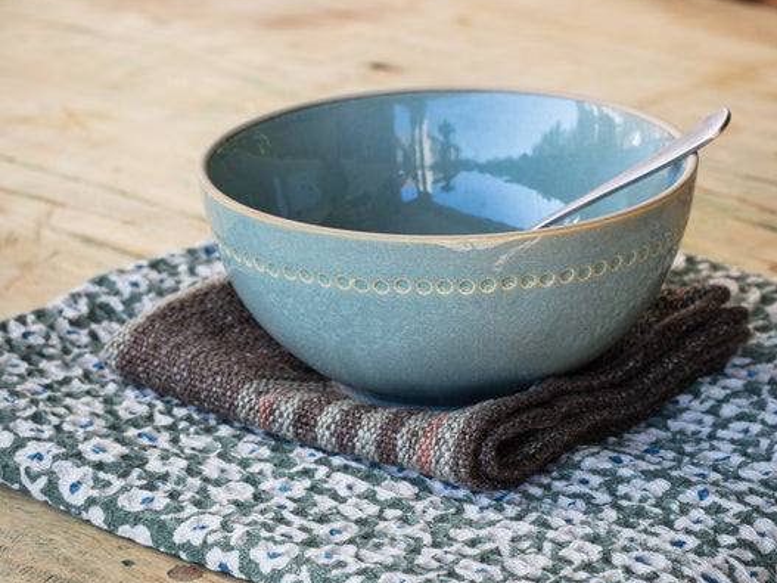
Please, the length of the folded brown napkin?
8.0 inches
